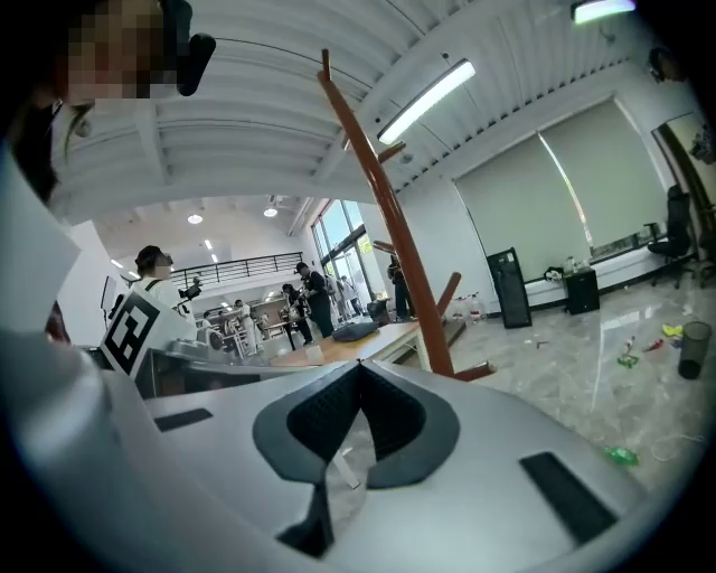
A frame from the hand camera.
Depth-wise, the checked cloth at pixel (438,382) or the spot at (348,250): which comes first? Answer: I don't see any checked cloth in this image.
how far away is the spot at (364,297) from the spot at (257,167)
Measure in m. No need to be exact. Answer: My estimate is 4.7 metres.
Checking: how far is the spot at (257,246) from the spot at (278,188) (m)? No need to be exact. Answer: Looks like 6.3 metres.
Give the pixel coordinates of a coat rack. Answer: (387,212)
